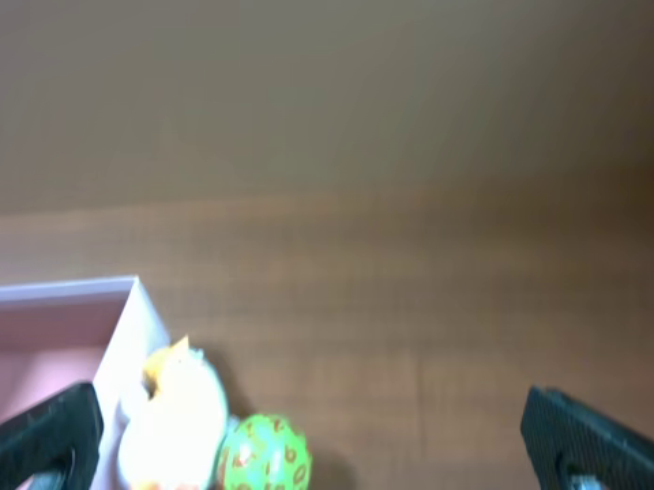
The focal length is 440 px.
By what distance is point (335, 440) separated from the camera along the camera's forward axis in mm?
358

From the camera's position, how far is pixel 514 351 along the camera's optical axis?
1.339 feet

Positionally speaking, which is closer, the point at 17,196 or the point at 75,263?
the point at 75,263

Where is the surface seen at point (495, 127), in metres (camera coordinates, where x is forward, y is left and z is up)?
(0.582, -0.221, 0.155)

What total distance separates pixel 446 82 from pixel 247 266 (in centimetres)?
33.2

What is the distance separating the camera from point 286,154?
23.85 inches

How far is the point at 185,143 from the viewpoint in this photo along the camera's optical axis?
0.595 meters

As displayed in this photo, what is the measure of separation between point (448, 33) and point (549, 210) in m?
0.255

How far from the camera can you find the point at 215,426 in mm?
322

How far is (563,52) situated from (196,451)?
1.854 ft

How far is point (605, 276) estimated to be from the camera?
469 millimetres

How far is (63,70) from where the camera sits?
53.1 centimetres

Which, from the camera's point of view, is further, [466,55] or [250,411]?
[466,55]

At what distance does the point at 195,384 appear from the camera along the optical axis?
33.9 cm

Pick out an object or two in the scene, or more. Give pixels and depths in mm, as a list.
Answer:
- white duck (175,417): 312 mm
- green ball (266,456): 284 mm

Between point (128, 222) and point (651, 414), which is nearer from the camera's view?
point (651, 414)

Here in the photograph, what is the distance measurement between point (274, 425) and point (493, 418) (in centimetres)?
18.2

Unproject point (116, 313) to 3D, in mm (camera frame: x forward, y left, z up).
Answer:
(410, 197, -64)
